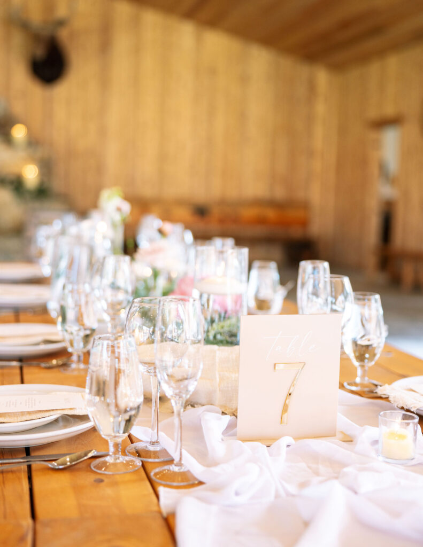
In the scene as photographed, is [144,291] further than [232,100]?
No

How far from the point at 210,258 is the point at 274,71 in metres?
8.67

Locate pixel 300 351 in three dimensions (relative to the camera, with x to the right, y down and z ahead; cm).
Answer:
(12, 11, 84)

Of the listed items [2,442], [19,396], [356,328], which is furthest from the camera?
[356,328]

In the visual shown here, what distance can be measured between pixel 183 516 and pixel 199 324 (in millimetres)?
229

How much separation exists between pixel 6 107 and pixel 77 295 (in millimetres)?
7332

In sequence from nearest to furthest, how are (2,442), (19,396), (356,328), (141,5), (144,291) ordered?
1. (2,442)
2. (19,396)
3. (356,328)
4. (144,291)
5. (141,5)

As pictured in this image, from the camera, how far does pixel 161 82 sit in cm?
871

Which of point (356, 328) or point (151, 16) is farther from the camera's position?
point (151, 16)

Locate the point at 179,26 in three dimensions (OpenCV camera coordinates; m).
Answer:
(-0.45, -3.51, 8.66)

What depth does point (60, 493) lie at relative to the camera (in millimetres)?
693

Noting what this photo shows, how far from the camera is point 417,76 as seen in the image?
7867 mm

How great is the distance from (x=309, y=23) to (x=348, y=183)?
2719 millimetres

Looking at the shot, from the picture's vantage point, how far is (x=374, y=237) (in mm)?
9055

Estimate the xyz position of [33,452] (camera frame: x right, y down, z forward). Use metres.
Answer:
(-0.23, 0.24, 0.80)

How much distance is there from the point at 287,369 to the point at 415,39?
797cm

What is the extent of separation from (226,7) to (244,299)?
24.5 ft

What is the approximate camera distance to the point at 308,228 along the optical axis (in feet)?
33.5

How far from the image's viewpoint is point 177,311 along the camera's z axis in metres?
0.75

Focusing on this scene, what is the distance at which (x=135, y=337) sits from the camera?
0.83m

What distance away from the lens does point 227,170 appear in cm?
934

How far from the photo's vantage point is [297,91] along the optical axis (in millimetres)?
9617
